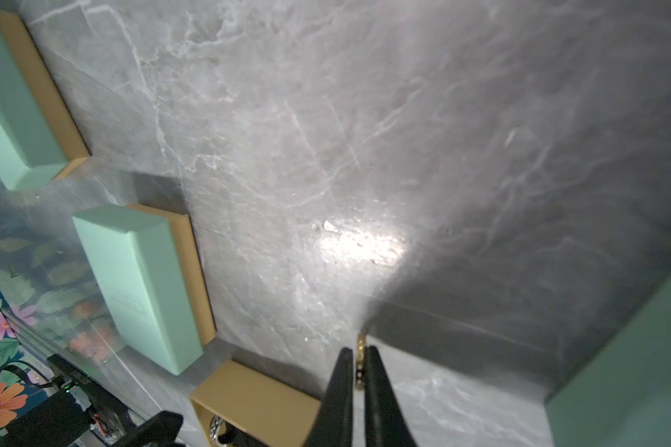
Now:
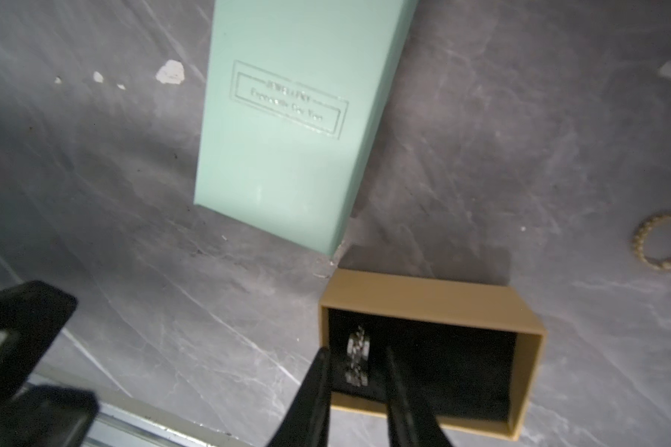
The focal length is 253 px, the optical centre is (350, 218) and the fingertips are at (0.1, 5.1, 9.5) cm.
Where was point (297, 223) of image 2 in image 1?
[158, 357]
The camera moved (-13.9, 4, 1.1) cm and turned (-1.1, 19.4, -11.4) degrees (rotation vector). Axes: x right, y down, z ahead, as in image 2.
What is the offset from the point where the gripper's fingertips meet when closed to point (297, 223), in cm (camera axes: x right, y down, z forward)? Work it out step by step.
Same point in image 1: (158, 357)
Lens distortion: small
Corrected for the turn = (158, 357) rotated by (1.1, -19.4, 11.4) degrees = (-71, 345)
Disparity in x = -71 - 297 = -368 px
Pixels from centre = -71 - 350 = -421 px
Depth = (focal length * move right - pixels from centre * move ahead) / disparity = (253 * (-13.9) - (-421) * 1.1) / (-368) = (-3516.7 - (-463.1)) / (-368) = -3053.6 / (-368) = 8.3 cm
Right of the camera = (x - centre x) * depth / focal length = (297 - 350) * 8.3 / 253 = -1.7 cm
Down from the camera = (y - centre y) * depth / focal length = (223 - 218) * 8.3 / 253 = 0.2 cm
Offset = (right, down, depth) - fingertips = (-1.7, 0.2, 8.3) - (0.1, 5.1, 9.5) = (-1.8, -4.9, -1.2) cm
Between the fingers? no
